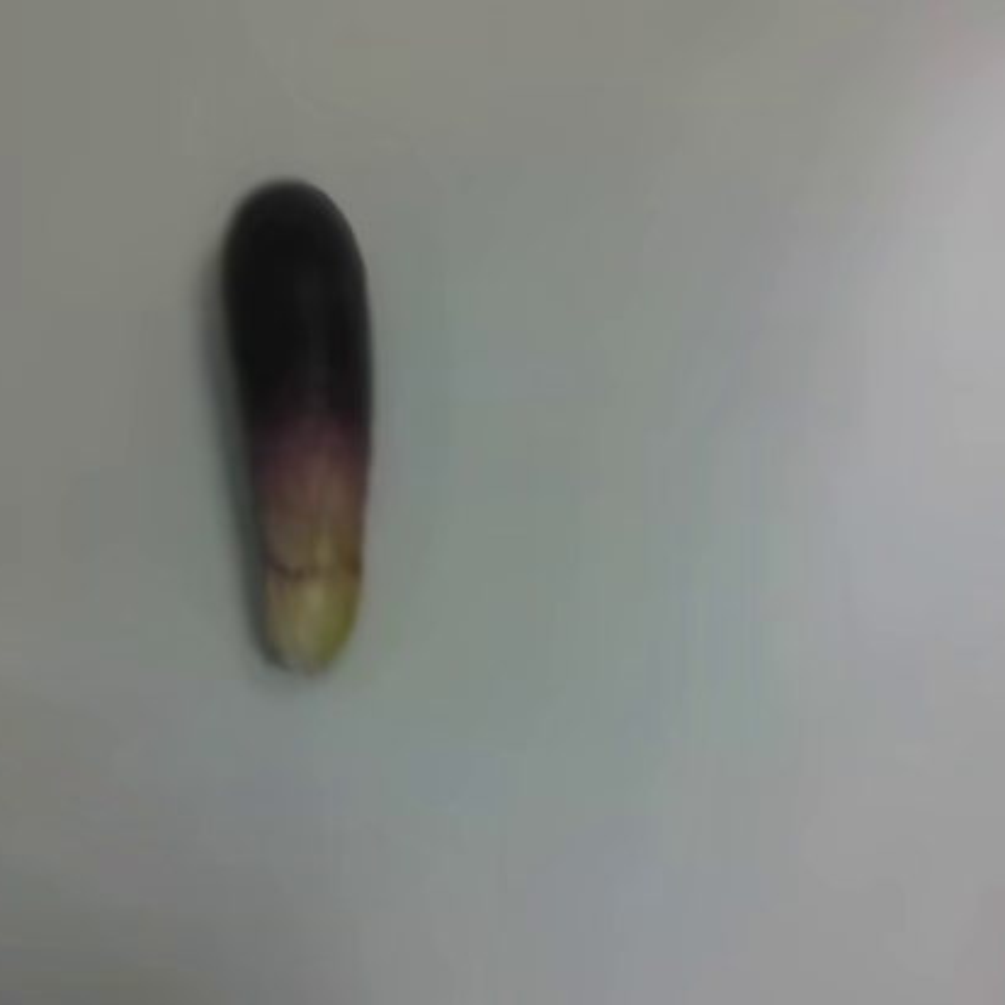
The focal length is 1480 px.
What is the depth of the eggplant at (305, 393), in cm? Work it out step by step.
True span ≈ 13.5 cm
Endpoints: (284, 182), (333, 660)
Span in pixels = √((333 - 284)² + (660 - 182)²) = 481 px
Depth = focal length × true span / span in pixels = 1480 × 13.5 / 481 = 41.5 cm
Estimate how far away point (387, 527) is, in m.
0.420
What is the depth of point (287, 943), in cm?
37.0
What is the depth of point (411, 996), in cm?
36.5
